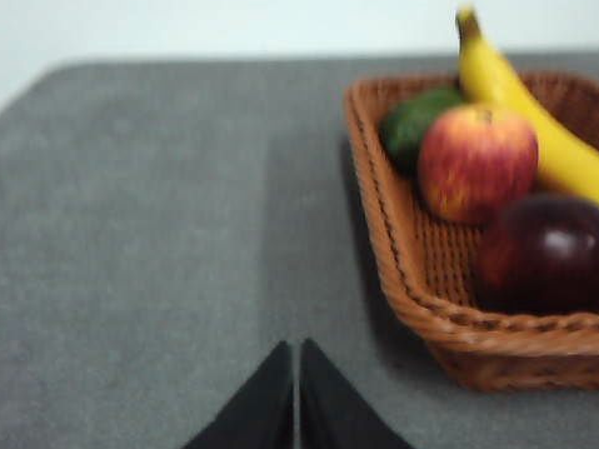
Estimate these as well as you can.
For point (x=493, y=299) versus point (x=71, y=40), closer to the camera is point (x=493, y=299).
Along the camera's viewing axis, point (x=129, y=385) is 0.265 metres out.
From the camera's viewpoint, the closer of point (x=55, y=19) and point (x=535, y=228) is point (x=535, y=228).
The picture puts point (x=61, y=308) at a depth of 0.310 metres.
From the viewpoint of this photo, point (x=389, y=345) is 0.285 metres away.
The straight-line distance between point (x=129, y=385) and point (x=493, y=299) is 0.178 metres.
Taking depth into account, point (x=389, y=345) and point (x=55, y=19) are 0.585 metres apart.
